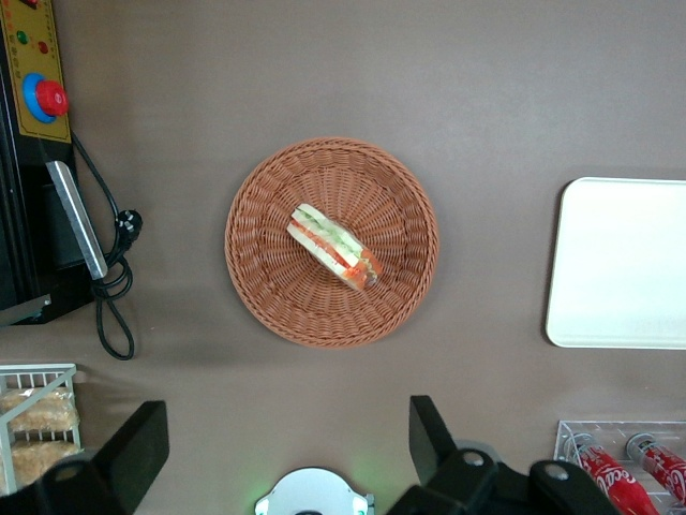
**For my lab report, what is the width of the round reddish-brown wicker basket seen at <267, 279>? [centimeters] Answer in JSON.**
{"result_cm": 29.6}

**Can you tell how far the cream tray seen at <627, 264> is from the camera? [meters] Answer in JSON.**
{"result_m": 0.640}

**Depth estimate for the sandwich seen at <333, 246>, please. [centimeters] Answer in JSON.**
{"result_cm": 51.9}

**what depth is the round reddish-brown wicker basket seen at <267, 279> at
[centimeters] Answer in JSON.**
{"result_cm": 62.0}

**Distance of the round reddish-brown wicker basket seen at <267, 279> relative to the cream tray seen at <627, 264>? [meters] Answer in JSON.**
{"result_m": 0.554}

